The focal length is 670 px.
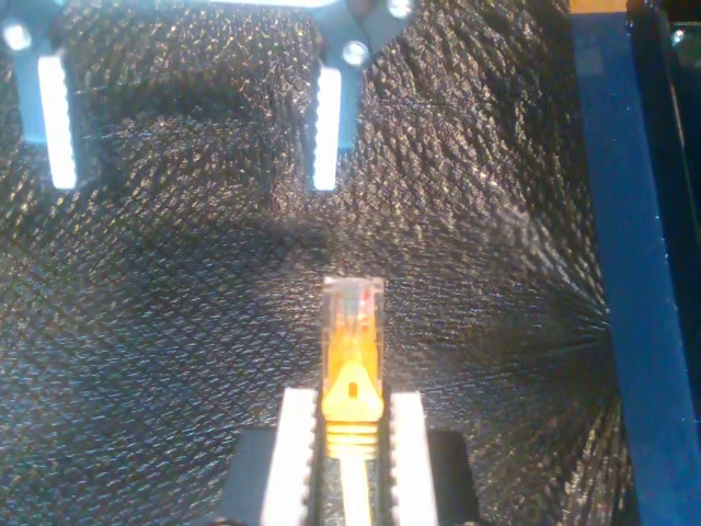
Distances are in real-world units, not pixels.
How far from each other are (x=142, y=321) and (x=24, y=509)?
13.9 centimetres

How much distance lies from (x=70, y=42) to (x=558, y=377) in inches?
16.72

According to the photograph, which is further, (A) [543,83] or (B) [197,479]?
(A) [543,83]

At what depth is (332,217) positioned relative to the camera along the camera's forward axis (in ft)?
1.60

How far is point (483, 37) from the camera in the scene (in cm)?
51.8

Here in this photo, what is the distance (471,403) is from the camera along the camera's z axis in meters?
0.48

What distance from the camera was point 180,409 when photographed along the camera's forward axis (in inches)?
17.90

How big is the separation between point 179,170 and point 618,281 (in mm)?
359

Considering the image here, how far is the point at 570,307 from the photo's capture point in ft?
1.68

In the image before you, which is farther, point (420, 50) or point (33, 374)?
point (420, 50)

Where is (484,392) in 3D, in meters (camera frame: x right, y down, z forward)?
(0.092, 0.097, 0.488)

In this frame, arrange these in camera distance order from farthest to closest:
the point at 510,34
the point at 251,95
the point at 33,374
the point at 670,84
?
the point at 670,84
the point at 510,34
the point at 251,95
the point at 33,374

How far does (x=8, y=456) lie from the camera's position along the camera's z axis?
0.44 meters

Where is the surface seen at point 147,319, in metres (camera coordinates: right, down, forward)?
(-0.145, 0.041, 0.459)

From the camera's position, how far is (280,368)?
1.538 feet

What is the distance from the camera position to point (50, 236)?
45.5 cm

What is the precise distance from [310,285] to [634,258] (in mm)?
279

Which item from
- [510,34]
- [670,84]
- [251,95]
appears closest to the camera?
[251,95]

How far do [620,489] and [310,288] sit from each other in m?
0.27

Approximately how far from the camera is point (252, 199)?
1.571 ft

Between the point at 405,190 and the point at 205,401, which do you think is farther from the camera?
the point at 405,190

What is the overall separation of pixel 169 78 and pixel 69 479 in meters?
0.28

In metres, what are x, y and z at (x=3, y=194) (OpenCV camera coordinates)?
(-0.239, -0.044, 0.453)
